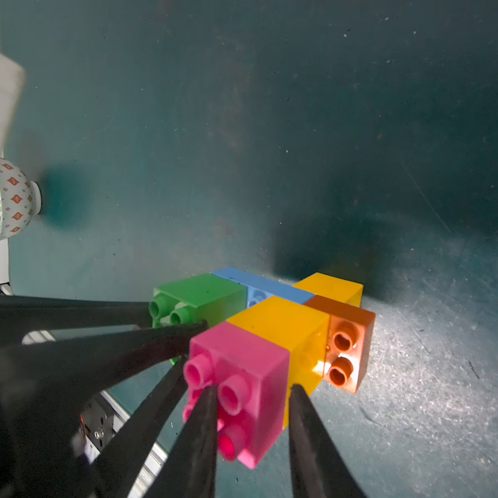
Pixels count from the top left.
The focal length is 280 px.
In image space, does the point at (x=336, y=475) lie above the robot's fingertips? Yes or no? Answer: No.
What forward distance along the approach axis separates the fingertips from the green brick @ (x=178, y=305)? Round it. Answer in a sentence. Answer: Ignoring sideways offset, the green brick @ (x=178, y=305) is ahead of the fingertips along the gripper's axis by 5 centimetres.
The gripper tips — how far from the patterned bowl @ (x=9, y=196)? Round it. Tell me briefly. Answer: The patterned bowl @ (x=9, y=196) sits 44 centimetres from the gripper's fingertips.
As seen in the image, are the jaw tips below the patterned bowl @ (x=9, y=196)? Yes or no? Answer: Yes.
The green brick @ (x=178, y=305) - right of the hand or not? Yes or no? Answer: No.
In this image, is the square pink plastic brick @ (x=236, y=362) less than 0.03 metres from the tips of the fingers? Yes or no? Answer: Yes.
